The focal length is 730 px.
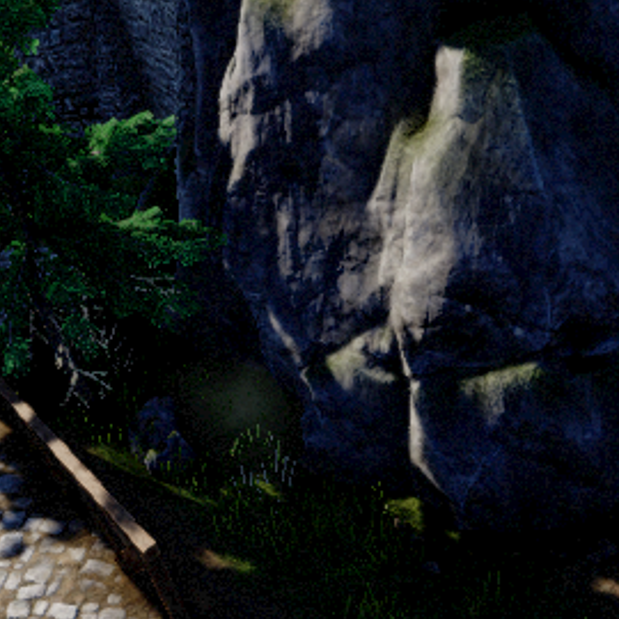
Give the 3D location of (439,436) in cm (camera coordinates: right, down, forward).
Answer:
(175, 172, 1048)

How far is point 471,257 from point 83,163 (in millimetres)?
5519

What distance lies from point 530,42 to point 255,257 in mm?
5195

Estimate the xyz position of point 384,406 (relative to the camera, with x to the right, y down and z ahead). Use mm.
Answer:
(1066, 1406, 11157)

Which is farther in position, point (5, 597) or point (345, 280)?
point (345, 280)

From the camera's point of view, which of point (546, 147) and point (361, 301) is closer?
point (546, 147)

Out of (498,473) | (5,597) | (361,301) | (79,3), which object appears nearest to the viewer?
(5,597)

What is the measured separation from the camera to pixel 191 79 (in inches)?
604

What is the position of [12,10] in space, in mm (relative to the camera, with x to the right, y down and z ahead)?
(-3935, -3977, 9172)

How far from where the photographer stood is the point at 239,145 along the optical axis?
11.9 m

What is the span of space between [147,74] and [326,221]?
42.3 ft

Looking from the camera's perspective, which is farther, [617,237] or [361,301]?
[361,301]

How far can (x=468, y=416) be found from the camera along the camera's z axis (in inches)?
403

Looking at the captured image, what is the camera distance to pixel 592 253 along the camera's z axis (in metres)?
9.44

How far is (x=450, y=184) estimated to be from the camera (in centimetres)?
973

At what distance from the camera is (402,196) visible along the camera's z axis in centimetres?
1040

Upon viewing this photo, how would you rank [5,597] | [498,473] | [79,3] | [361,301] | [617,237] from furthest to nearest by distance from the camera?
[79,3]
[361,301]
[498,473]
[617,237]
[5,597]

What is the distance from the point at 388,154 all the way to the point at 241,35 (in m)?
3.20

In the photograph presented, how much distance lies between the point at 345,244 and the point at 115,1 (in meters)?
14.7

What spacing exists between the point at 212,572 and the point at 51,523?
2.29 meters

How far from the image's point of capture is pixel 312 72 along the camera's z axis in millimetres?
10821

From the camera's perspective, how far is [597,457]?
9.91 meters

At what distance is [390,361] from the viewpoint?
1099 cm
